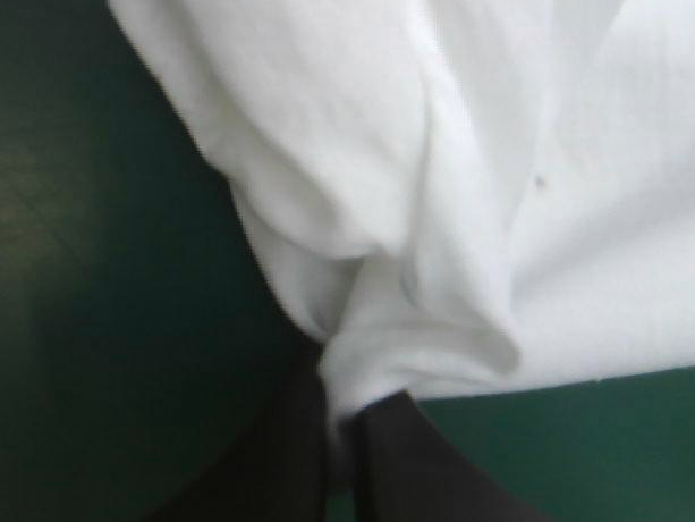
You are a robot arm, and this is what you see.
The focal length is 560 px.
1. Depth of the spot at pixel x=582, y=419 from the viewer in centimeters?
13.4 centimetres from the camera.
2. How far would I have to move to get from the spot at pixel x=162, y=240 to the spot at pixel x=116, y=55 in a straight line in centimeters?
About 3.4 centimetres.
3. Which is closer: the spot at pixel x=113, y=177, the spot at pixel x=616, y=286?
It looks like the spot at pixel x=113, y=177 is nearer.
4. From where the camera is, is the spot at pixel x=558, y=274 the more distant one compared to the spot at pixel x=116, y=55? True or false?
True
5. is the camera less than 9 centimetres away from the spot at pixel x=471, y=454
True or false?
False
6. In this photo, does the spot at pixel x=162, y=240 lie less than 4.2 centimetres from the point the shot was taken from? True or false?
False
7. Please give distance of the spot at pixel x=558, y=274 from the spot at pixel x=582, y=419. [centimeters]
3.7 centimetres or so.
